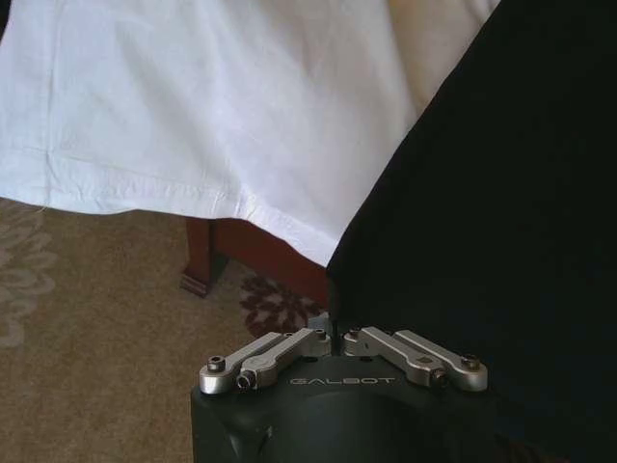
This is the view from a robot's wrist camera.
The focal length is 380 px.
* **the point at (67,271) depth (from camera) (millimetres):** 703
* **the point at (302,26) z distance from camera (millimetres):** 228
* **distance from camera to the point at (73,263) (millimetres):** 712
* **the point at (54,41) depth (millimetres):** 218
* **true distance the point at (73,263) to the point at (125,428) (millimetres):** 316
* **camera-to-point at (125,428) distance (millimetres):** 609
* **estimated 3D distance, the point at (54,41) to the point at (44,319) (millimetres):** 597
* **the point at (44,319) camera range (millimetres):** 656
